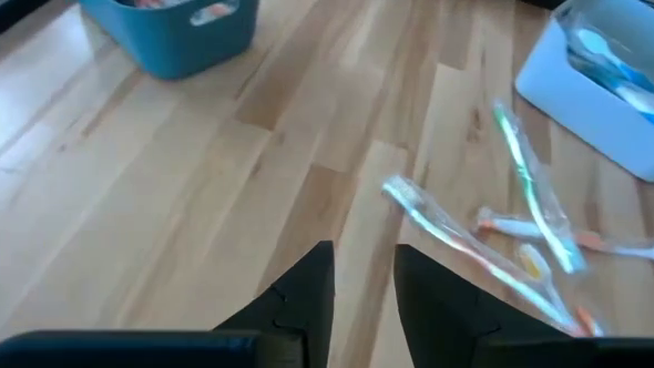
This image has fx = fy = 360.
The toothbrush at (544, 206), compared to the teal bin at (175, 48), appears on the right side in the image.
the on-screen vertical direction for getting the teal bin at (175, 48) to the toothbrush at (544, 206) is down
